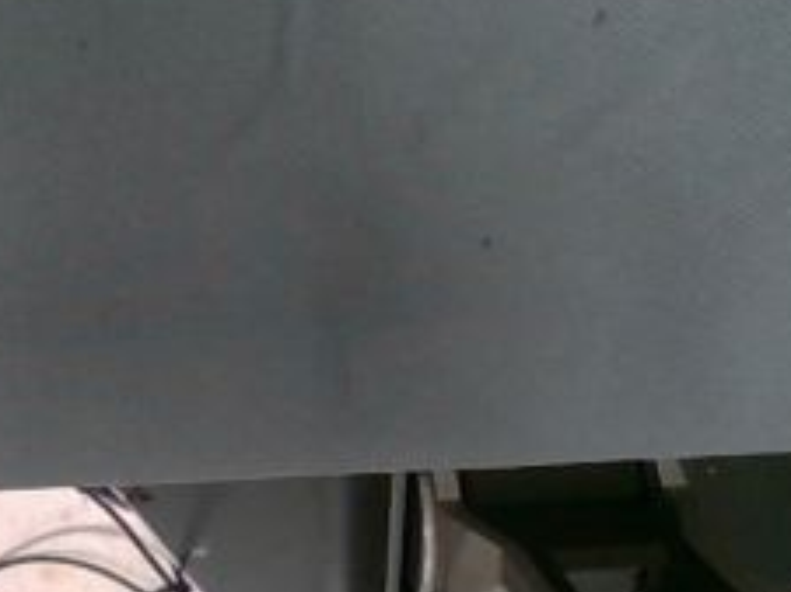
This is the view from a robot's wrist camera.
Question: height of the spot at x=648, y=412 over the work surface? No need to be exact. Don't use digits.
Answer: Zero millimetres

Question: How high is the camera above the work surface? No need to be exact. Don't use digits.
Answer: One hundred ninety-four millimetres

